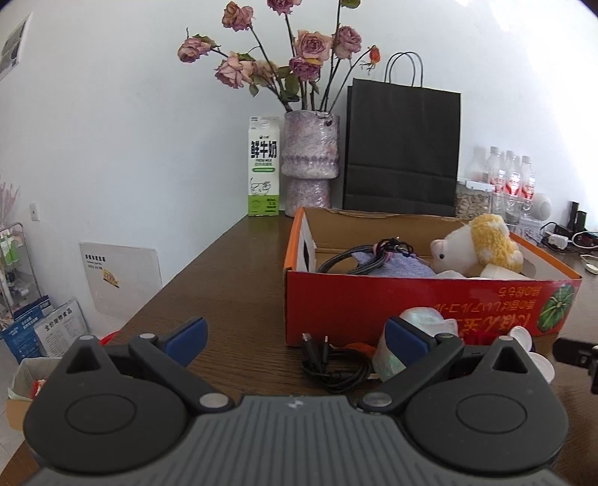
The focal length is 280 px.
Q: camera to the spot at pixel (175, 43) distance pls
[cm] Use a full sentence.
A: The estimated depth of the spot at pixel (175, 43) from the camera is 59.5 centimeters.
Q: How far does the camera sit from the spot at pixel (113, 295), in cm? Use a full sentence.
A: The camera's distance to the spot at pixel (113, 295) comes out to 93.7 centimeters.
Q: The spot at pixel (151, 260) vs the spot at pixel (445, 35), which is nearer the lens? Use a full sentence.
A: Of the spot at pixel (151, 260) and the spot at pixel (445, 35), the shallower in depth is the spot at pixel (445, 35).
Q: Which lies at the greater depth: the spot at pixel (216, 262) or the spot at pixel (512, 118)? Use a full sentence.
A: Comparing the spot at pixel (512, 118) and the spot at pixel (216, 262), the more distant object is the spot at pixel (512, 118).
